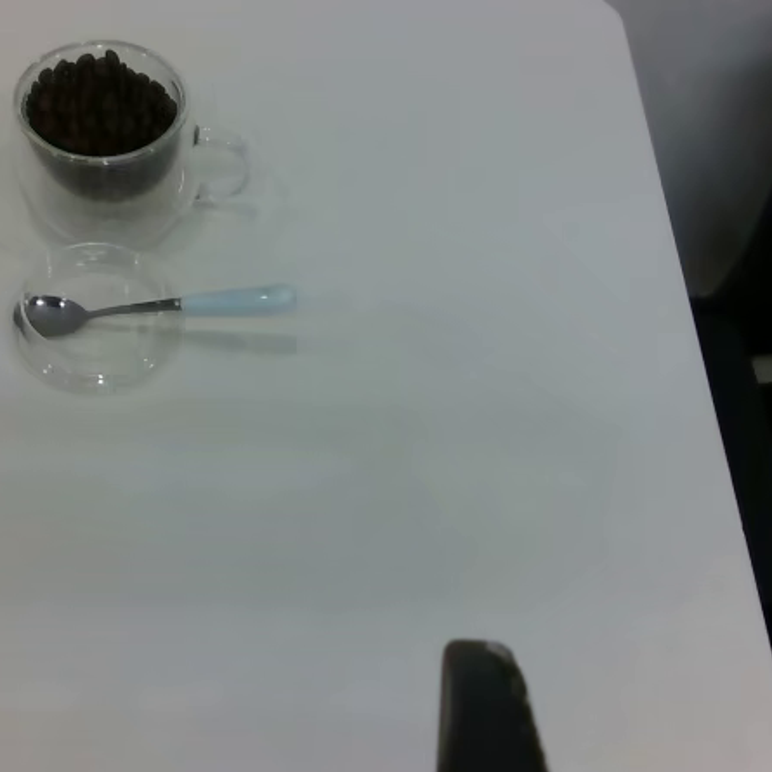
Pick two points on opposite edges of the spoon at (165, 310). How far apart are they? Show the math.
True size ≈ 13.9 cm
Edges: (27, 317), (292, 305)
Size in pixels = sqrt((292 - 27)^2 + (317 - 305)^2) = 265 px
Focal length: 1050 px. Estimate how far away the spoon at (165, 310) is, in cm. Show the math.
Distance = focal length * true size / size in pixels = 1050 * 13.9 / 265 = 55.1 cm
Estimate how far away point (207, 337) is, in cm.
55.7
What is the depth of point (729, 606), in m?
0.50
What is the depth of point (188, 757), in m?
0.45
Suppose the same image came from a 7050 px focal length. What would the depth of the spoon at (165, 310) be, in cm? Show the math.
Distance = focal length * true size / size in pixels = 7050 * 13.9 / 265 = 369.8 cm
